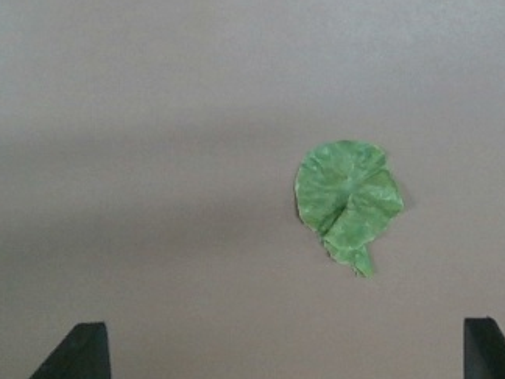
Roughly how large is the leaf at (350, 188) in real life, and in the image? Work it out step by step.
Real size ≈ 11.3 cm
Opposite edges: (324, 243), (371, 144)
Size in the image = √((371 − 324)² + (243 − 144)²) = 110 px
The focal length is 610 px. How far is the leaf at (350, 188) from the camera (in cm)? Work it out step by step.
Distance = focal length × real size ÷ size in the image = 610 × 11.3 ÷ 110 = 62.7 cm
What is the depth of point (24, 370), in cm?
63.8
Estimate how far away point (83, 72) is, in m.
0.61
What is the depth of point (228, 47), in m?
0.61
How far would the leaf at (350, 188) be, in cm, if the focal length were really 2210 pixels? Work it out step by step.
Distance = focal length × real size ÷ size in the image = 2210 × 11.3 ÷ 110 = 227.0 cm
